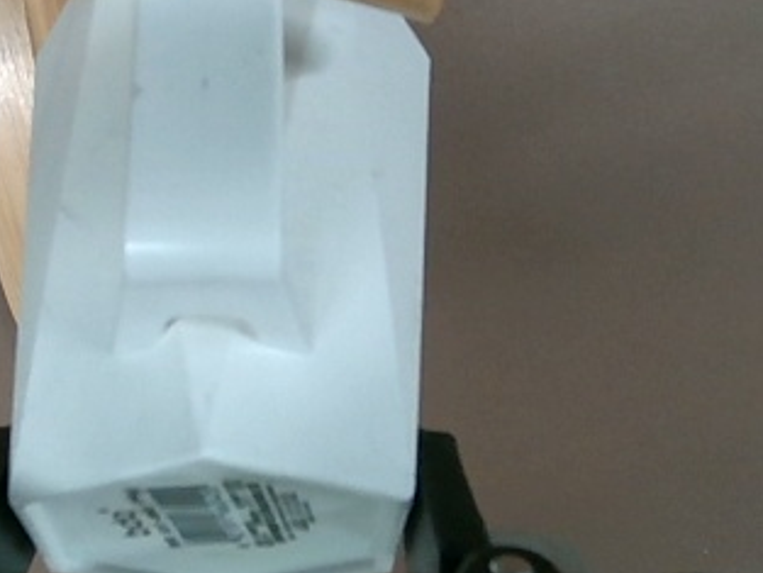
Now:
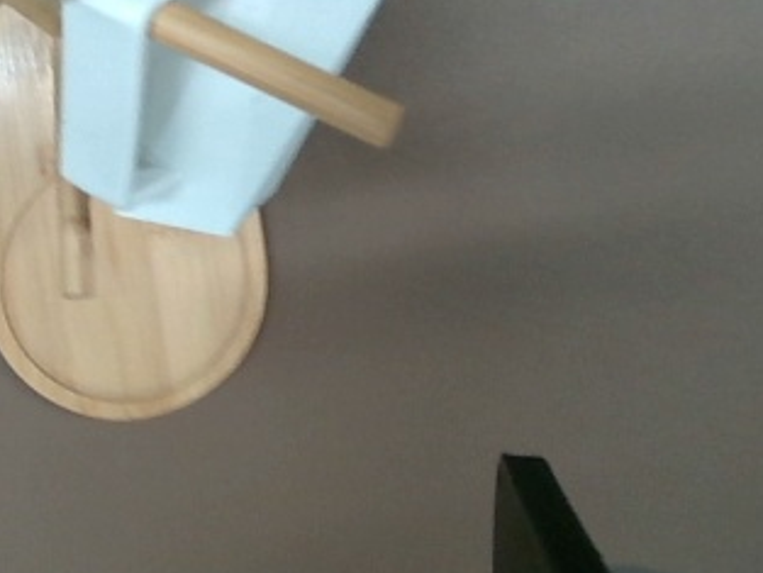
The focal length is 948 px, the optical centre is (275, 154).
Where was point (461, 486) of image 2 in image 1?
[566, 439]
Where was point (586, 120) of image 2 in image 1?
[650, 16]
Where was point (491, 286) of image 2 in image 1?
[569, 215]
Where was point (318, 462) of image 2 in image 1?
hidden
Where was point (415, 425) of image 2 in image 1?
[506, 379]
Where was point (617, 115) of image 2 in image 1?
[685, 5]
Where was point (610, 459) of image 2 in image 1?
[726, 388]
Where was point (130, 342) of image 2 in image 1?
hidden
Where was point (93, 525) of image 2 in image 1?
hidden
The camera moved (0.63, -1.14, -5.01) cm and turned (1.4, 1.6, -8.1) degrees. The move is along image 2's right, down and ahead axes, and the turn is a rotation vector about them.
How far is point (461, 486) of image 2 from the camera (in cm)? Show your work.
Same point in image 1: (566, 439)
Lens distortion: small
Without the rotation = (566, 439) rotated by (-1.4, -1.6, 8.1) degrees = (495, 499)
Parallax in x = 495 - 461 = 34 px
Pixels from centre = 495 - 275 = 220 px
Depth = (focal length · move right - pixels from centre · move ahead) / parallax = (948 · 0.63 - 220 · (-5.01)) / 34 = (597.24 - (-1102.2)) / 34 = 1699.44 / 34 = 50.0 cm
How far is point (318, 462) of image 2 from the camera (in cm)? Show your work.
Same point in image 1: hidden, so can't triangulate
Depth ≈ 48.5 cm
